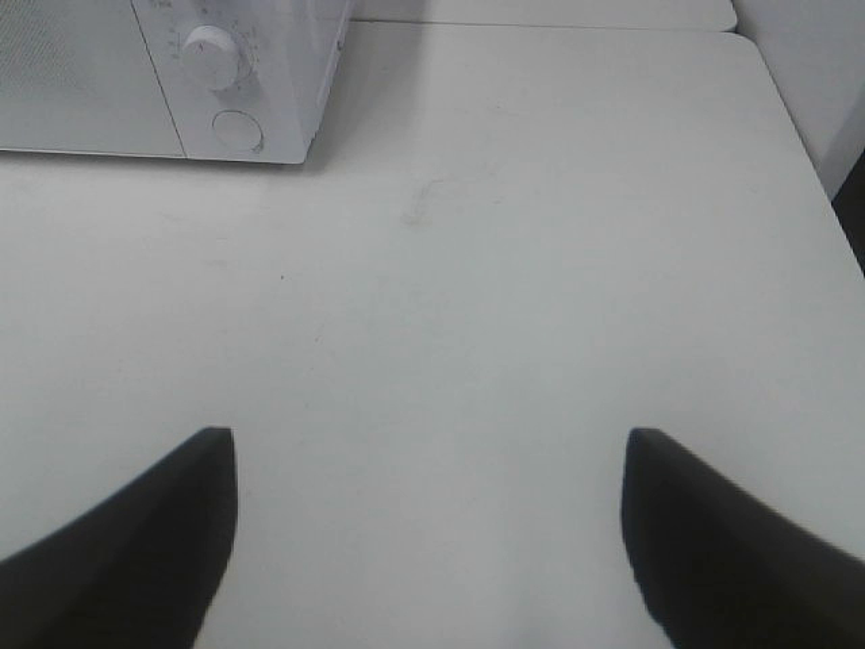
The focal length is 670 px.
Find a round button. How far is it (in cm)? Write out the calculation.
Location: (238, 131)
Edge pixels: (214, 131), (261, 131)
Size in the image = 261 - 214 = 47 px
Actual size ≈ 3.5 cm
Depth = focal length * actual size / size in the image = 670 * 3.5 / 47 = 49.9 cm
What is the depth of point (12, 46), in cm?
45.8
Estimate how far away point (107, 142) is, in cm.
51.5
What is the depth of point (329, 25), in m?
0.564
